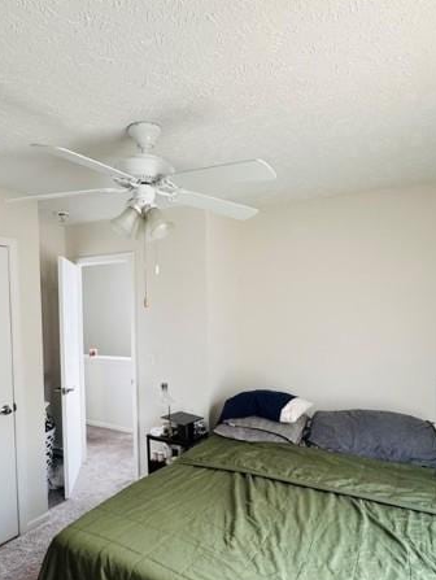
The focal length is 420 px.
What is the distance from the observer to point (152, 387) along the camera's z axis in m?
3.66

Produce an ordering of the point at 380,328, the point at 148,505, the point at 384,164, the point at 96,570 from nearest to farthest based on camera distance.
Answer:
the point at 96,570, the point at 148,505, the point at 384,164, the point at 380,328

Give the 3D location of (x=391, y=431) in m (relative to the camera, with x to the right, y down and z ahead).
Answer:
(1.12, 0.93, 2.75)

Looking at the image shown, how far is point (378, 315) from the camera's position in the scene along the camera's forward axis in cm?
319

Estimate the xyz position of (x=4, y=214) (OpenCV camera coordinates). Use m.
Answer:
(-1.48, -0.51, 2.89)

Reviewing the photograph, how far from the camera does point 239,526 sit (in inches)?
71.5

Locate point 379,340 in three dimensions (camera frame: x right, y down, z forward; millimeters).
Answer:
(1176, 389, 3167)

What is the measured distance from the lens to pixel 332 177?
2856 mm

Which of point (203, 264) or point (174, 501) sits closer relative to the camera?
point (174, 501)

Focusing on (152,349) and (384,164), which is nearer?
(384,164)

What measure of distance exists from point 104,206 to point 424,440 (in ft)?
9.29

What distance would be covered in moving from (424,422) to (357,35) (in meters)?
2.41

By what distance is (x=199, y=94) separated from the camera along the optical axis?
1.69m

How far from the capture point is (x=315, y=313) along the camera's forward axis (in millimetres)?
3407

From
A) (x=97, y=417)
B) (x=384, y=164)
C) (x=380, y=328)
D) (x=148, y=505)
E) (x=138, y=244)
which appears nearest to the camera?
(x=148, y=505)

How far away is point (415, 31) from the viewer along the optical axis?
138 centimetres

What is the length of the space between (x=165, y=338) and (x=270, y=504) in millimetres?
1829

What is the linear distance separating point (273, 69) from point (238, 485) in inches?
76.5

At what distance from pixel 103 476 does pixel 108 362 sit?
1907mm

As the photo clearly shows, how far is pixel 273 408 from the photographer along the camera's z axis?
3.10 metres

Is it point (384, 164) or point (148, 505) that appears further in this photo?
point (384, 164)

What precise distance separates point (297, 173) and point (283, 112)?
893mm

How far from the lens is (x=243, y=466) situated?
2473mm
